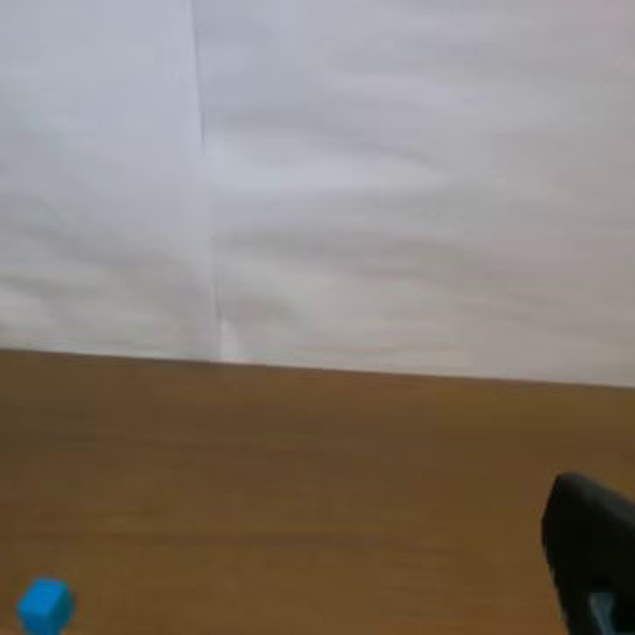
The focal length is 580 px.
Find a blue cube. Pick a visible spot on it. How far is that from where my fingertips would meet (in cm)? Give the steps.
Where the fingertips would meet: at (265, 501), depth ≈ 9.9 cm
Blue cube: at (46, 605), depth ≈ 40.9 cm
Ahead = object depth - fingertip depth = 40.9 - 9.9 = 31.0 cm
Right of the fingertips ≈ -15.5 cm
Down from the fingertips ≈ 17.1 cm
Distance = √(ahead² + right² + down²) = √(31.0² + (-15.5)² + 17.1²) = 38.6 cm
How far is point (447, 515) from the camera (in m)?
0.497
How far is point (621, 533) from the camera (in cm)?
7.7
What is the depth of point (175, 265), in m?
0.704
